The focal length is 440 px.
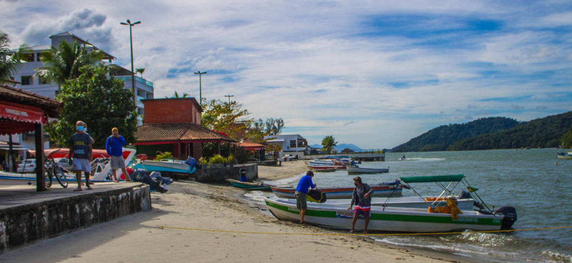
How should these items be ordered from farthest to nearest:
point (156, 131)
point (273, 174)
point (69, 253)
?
point (273, 174)
point (156, 131)
point (69, 253)

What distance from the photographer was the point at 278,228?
500 inches

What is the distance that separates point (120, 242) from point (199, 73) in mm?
49440

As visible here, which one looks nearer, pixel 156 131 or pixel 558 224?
pixel 558 224

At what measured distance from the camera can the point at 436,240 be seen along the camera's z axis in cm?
1279

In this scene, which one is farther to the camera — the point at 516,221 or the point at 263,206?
the point at 263,206

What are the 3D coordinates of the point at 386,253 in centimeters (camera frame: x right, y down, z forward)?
(230, 277, 988)

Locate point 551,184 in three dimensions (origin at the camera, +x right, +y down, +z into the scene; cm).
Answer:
(1937, 388, 3119)

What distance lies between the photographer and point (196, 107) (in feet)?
128

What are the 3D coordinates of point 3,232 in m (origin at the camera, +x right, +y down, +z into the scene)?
(-4.09, 1.47, 6.46)

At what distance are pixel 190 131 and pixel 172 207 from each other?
2085cm

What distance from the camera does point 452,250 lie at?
11.5 m

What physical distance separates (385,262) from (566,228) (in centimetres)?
979

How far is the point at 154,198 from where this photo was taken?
15009 mm

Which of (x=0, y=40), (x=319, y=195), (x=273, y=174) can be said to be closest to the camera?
(x=319, y=195)

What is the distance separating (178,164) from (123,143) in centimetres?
1335

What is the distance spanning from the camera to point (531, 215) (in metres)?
17.8

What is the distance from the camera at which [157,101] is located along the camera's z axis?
36.3 m

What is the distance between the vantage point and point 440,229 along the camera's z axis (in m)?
13.4

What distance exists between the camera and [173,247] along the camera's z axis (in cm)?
780

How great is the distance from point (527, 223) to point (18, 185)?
17.5 metres

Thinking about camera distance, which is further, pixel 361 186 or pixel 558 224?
pixel 558 224

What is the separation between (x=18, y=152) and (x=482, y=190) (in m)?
35.4
